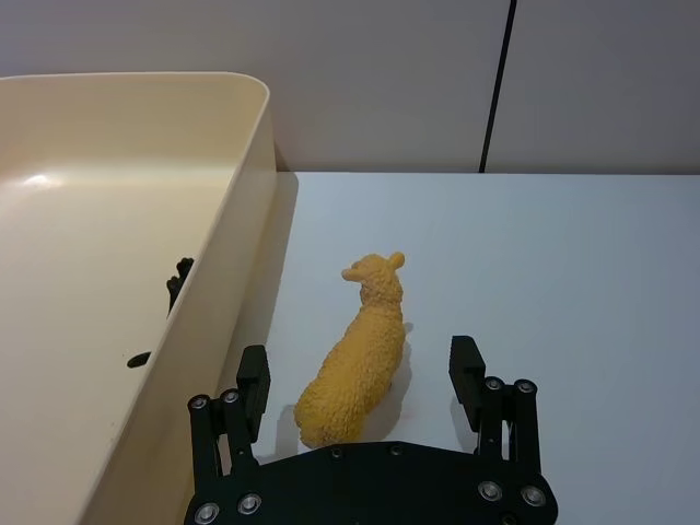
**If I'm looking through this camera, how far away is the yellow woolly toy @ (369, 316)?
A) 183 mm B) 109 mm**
A) 183 mm

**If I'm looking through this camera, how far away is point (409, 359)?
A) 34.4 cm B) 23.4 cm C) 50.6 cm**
B) 23.4 cm

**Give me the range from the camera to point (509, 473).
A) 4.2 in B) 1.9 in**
A) 4.2 in

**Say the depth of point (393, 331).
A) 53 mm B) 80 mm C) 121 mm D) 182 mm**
D) 182 mm

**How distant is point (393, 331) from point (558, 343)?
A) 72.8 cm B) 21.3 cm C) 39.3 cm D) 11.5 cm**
D) 11.5 cm

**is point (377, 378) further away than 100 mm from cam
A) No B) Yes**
B) Yes

